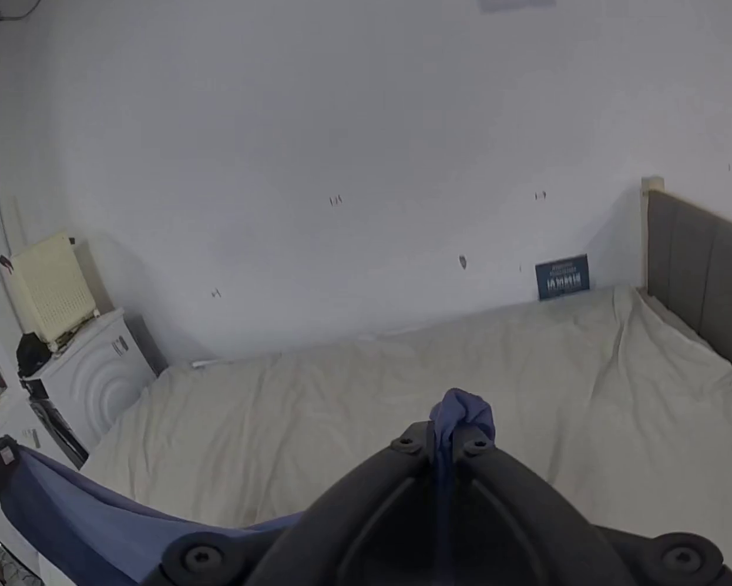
Operator: Depth estimate for the surface at column 296, row 212, please.
Robot: About 42 inches.
Operator: Judging from the image, how far is the surface at column 185, row 389 from the surface at column 573, row 442?
Robot: I'd say 51 inches.
Operator: How far away does the surface at column 487, row 298 sit from the point where this was shot?
Robot: Roughly 40 inches.
Operator: Camera distance of the surface at column 723, row 277?
Robot: I'd estimate 15 inches.
Operator: Please determine how far apart the surface at column 487, row 298 and the surface at column 227, row 342 are.
Robot: About 43 inches, straight-line.
Operator: If I'm looking through this camera, how far away is the surface at column 345, row 459?
Robot: The depth is 26 inches.
Operator: Along the viewing direction, how far away is the surface at column 573, row 442?
Robot: 19 inches or so.
